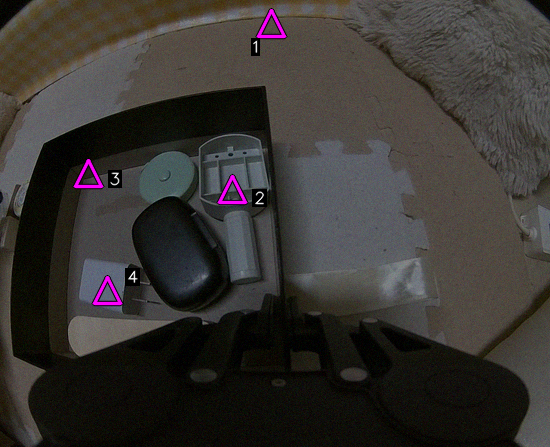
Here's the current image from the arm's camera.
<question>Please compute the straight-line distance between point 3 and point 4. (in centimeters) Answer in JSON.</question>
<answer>{"value_cm": 12.9}</answer>
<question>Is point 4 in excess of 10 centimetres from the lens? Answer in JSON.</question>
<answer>{"value": true}</answer>
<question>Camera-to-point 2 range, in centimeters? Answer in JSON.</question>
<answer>{"value_cm": 17.8}</answer>
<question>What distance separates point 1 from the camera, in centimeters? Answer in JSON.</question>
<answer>{"value_cm": 28.4}</answer>
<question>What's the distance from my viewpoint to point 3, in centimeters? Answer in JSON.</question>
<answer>{"value_cm": 19.3}</answer>
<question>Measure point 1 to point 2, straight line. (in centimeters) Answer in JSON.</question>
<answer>{"value_cm": 30.8}</answer>
